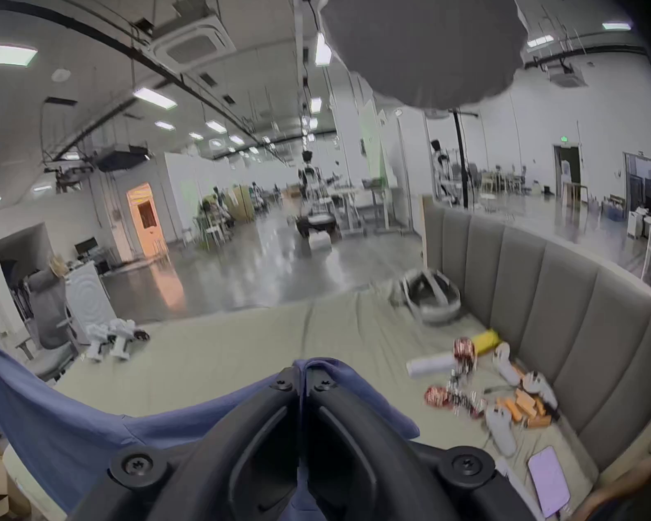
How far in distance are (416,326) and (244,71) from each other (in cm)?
797.0

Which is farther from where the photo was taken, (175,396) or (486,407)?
(175,396)

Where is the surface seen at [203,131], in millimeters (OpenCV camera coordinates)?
(-4031, -4499, 6516)

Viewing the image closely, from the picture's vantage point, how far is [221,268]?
357.8 centimetres

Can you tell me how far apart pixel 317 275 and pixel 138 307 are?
260.4 cm

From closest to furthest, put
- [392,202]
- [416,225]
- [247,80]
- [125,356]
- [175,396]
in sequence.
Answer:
[175,396] < [125,356] < [416,225] < [392,202] < [247,80]

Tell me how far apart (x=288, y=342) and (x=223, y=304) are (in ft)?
5.950

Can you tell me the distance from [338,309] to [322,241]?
2653mm

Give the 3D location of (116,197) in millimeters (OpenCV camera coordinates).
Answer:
(-6663, -2191, 5341)

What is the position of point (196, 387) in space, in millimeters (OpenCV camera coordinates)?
(-416, 418, 614)

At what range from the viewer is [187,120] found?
6004 millimetres

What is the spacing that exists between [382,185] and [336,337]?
3.328m

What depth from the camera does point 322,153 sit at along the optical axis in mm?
7357

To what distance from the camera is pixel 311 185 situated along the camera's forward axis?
399.9 centimetres

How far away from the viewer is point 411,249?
2.923 m

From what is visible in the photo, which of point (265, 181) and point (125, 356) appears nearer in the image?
point (125, 356)

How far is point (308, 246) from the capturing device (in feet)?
12.520

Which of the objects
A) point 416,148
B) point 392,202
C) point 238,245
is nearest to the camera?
point 416,148

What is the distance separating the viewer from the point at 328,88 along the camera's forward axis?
520.2cm

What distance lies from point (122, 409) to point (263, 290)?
6.664ft

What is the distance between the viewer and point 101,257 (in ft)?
16.600

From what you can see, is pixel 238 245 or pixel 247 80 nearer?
pixel 238 245

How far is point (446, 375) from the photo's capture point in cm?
54.6
